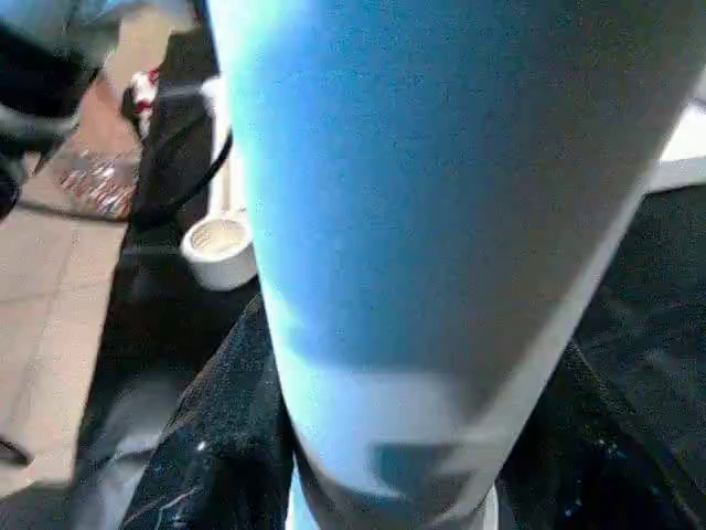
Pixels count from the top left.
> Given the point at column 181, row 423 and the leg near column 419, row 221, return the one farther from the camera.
The point at column 181, row 423.
